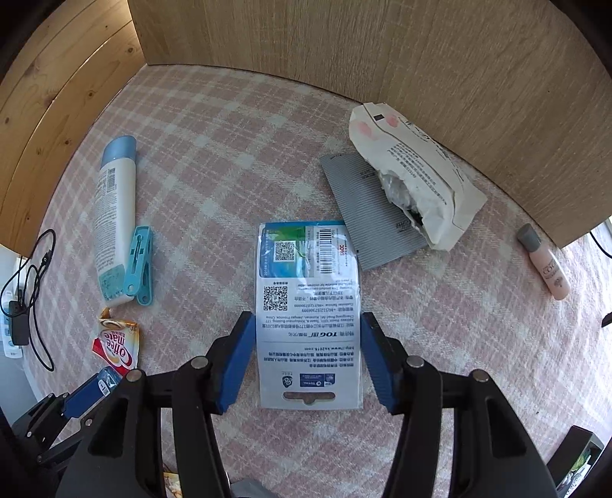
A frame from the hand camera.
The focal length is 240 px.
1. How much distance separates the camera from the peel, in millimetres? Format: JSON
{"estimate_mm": null}
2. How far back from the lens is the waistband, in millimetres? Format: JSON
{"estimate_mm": null}
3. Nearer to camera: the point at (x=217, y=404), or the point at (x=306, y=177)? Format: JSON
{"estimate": "point at (x=217, y=404)"}
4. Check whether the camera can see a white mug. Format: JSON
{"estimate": false}
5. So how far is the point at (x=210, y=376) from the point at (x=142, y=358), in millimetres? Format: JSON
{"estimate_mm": 114}
